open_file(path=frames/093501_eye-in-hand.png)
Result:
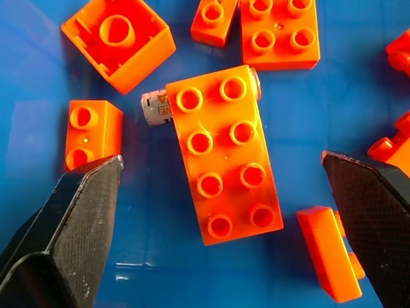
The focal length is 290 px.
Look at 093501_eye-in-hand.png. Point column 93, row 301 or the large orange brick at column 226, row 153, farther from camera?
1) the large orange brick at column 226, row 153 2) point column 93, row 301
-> 1)
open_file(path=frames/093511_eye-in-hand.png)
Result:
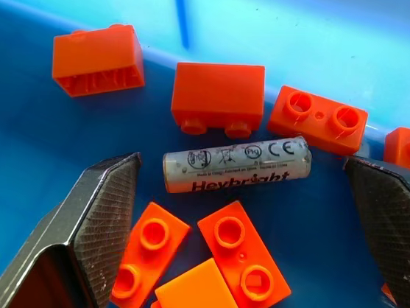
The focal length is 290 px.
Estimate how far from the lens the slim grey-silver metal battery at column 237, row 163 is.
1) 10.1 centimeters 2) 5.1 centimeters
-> 1)
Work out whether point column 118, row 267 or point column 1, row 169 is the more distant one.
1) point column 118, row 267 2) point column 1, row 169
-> 2)
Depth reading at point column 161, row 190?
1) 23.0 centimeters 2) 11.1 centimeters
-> 2)
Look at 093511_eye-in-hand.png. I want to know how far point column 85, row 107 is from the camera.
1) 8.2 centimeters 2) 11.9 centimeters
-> 2)
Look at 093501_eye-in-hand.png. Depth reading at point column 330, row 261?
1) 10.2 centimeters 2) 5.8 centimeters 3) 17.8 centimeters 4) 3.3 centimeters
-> 1)
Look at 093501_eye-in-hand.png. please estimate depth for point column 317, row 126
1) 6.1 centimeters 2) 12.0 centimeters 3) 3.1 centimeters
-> 2)
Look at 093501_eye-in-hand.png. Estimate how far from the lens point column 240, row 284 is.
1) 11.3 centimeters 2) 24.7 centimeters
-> 1)
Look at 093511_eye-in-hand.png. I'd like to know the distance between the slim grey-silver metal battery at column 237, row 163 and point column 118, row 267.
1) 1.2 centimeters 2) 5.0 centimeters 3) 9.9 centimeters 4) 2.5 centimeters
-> 2)
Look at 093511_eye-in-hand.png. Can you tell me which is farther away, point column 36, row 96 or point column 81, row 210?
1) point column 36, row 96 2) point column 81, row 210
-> 1)
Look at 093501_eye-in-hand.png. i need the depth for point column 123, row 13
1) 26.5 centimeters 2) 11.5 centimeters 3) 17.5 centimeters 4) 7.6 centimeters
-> 2)
